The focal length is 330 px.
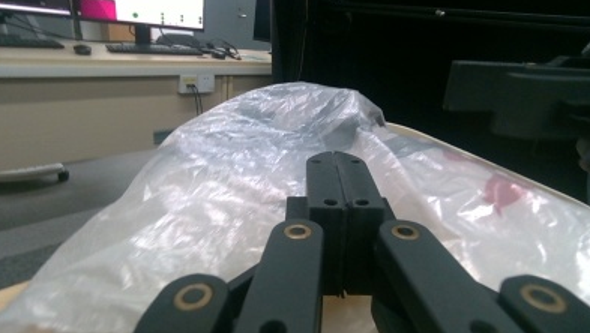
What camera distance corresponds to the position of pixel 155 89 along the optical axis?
143.1cm

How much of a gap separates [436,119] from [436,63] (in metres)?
0.203

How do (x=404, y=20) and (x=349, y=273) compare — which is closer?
(x=349, y=273)

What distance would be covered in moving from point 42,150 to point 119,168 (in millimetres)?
718

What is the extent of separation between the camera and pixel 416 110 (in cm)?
127.9

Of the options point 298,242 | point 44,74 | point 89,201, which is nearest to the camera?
point 298,242

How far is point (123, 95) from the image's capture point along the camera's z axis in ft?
4.471

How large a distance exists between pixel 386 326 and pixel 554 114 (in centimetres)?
11.3

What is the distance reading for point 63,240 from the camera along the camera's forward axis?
1.370 m

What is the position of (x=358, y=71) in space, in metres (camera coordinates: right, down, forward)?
(0.287, -0.434, 1.472)

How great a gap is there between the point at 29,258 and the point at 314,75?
1.383m

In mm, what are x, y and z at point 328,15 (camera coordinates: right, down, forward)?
(146, -664, 1419)

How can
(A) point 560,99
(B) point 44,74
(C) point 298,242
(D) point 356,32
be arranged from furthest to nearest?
(D) point 356,32, (B) point 44,74, (A) point 560,99, (C) point 298,242

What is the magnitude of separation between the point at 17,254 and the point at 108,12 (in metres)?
1.104

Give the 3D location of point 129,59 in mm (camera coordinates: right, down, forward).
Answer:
(-694, -452, 1367)

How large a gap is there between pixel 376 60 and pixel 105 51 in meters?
1.178

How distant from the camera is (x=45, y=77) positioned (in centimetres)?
116.1

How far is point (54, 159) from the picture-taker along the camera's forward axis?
1.303 meters

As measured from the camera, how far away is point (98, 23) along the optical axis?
1.638 metres

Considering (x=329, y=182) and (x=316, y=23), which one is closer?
(x=329, y=182)

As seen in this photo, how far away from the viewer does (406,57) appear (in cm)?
124.6

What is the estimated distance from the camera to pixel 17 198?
1585 mm

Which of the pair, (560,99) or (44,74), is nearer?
(560,99)
